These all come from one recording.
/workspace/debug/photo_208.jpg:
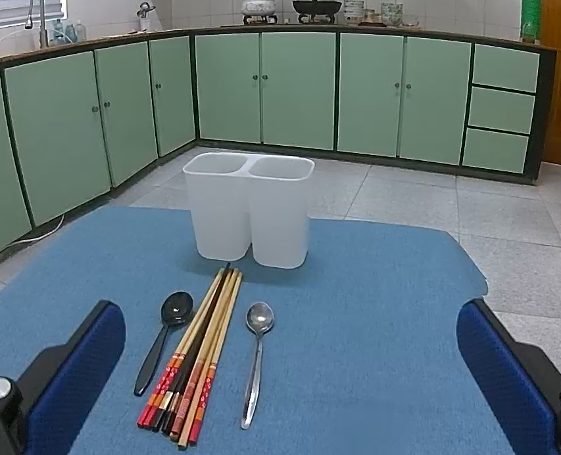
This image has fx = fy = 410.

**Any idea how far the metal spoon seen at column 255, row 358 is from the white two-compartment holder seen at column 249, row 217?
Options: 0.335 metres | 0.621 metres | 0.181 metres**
0.181 metres

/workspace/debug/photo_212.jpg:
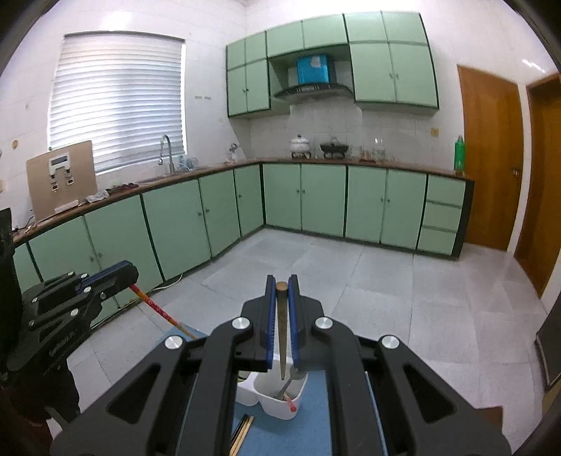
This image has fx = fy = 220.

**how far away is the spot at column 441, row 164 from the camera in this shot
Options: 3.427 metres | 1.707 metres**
1.707 metres

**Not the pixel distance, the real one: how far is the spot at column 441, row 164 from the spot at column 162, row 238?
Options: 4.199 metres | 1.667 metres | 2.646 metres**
2.646 metres

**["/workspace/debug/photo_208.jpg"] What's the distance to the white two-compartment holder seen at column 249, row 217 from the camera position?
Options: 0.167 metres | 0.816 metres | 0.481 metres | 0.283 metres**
0.481 metres

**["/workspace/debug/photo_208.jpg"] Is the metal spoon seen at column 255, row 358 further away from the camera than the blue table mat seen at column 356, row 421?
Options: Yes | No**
Yes

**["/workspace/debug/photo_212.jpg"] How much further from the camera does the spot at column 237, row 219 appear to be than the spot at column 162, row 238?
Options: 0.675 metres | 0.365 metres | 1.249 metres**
0.675 metres

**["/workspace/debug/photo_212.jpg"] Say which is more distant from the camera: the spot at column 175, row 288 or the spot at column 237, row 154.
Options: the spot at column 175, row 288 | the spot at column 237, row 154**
the spot at column 237, row 154

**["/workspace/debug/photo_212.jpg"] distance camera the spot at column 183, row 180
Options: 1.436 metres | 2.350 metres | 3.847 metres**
1.436 metres

